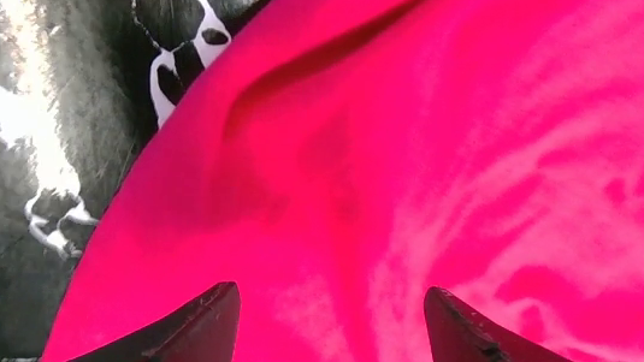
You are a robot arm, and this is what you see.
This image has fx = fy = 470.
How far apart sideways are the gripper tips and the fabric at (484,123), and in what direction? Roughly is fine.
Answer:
Right by 2 inches
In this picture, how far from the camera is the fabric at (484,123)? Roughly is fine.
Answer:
7 inches
